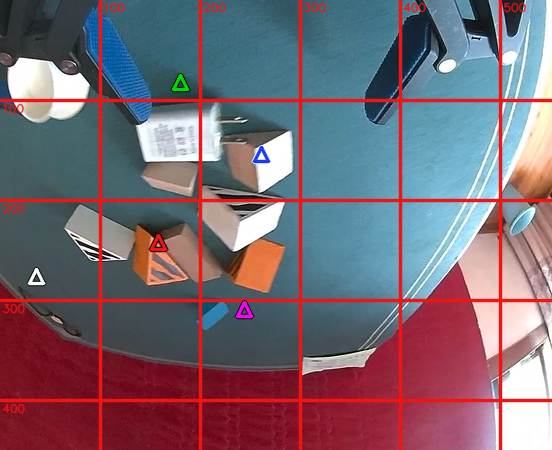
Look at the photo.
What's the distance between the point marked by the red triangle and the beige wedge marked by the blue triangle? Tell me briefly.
10.9 centimetres

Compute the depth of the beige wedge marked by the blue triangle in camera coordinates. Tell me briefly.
Somewhere near 13.7 centimetres.

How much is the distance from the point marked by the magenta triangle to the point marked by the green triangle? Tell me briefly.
Estimated: 25.3 centimetres.

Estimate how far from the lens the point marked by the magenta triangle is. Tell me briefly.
About 29.9 centimetres from the camera.

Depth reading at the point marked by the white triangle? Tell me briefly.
Around 26.8 centimetres.

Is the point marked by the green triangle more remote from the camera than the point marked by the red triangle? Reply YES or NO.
NO

